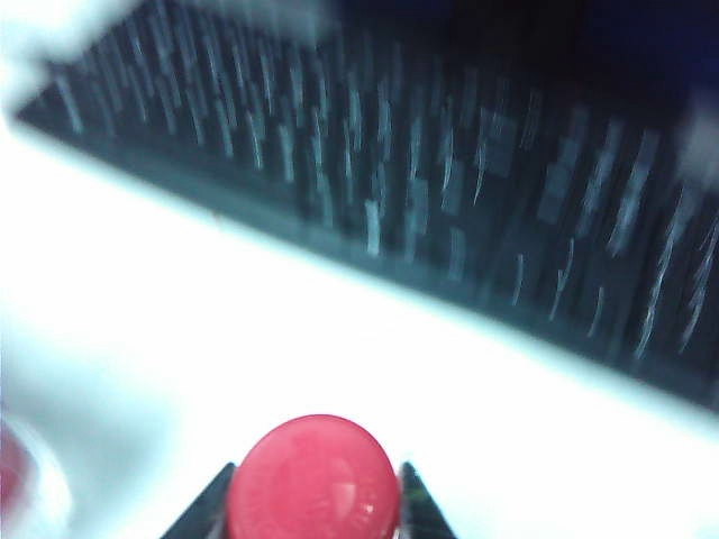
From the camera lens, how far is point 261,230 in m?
0.265

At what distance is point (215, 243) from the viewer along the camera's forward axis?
10.70 inches

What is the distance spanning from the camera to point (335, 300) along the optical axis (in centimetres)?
25.9

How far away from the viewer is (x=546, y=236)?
0.261 metres

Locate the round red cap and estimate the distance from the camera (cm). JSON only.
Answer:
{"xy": [315, 483], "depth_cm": 9.1}

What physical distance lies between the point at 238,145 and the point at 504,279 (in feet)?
0.520

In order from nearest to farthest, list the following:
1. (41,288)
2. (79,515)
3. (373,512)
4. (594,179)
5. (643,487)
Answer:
(373,512), (79,515), (643,487), (41,288), (594,179)

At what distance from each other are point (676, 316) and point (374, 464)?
207 millimetres

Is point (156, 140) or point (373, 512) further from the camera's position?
point (156, 140)

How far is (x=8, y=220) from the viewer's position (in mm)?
266

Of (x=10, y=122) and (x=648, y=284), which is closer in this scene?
(x=648, y=284)

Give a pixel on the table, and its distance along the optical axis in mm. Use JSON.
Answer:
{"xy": [170, 303], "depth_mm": 250}

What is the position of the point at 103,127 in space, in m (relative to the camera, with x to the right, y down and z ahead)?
(-0.145, -0.078, 0.284)

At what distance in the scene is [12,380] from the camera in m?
0.223

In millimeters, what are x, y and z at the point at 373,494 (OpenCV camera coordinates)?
(1, 39, 89)

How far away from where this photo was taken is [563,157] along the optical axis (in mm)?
282

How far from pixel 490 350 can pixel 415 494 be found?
0.560 ft

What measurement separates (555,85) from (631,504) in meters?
0.240

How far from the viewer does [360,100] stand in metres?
0.297
